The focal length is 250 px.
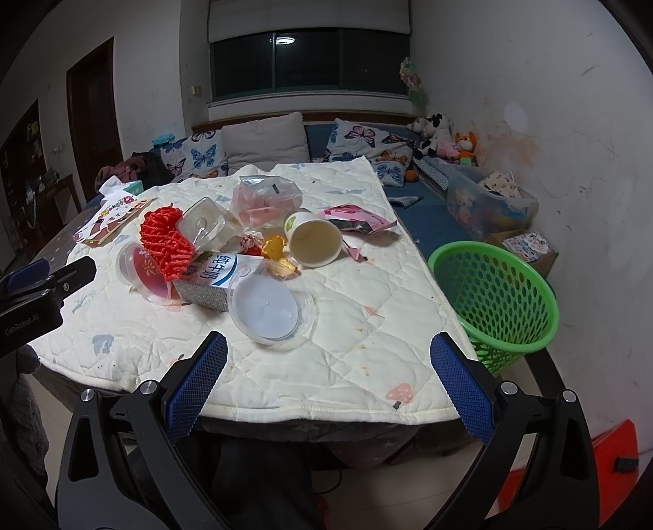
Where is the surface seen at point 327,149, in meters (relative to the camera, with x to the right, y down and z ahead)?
(-0.007, -0.801, 1.645)

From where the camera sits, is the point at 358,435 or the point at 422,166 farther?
the point at 422,166

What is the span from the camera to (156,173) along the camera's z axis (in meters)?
1.516

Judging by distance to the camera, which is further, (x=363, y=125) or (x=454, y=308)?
(x=363, y=125)

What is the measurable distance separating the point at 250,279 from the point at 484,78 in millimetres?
1617

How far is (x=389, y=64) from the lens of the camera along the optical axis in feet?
6.316

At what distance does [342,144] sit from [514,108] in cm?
113.6

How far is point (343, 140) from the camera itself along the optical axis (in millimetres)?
1572

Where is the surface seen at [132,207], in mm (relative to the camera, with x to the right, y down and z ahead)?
(-580, -164, 564)

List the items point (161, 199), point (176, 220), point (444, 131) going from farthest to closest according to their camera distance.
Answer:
point (444, 131) > point (161, 199) > point (176, 220)

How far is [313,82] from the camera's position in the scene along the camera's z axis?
6.775 feet

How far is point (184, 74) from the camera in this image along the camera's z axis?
4.646ft

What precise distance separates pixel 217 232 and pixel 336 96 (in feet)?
7.889

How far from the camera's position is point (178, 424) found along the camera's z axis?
58 millimetres

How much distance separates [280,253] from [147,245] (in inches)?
7.37

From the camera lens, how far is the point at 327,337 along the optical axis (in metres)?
0.253

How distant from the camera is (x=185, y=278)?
26.4 cm

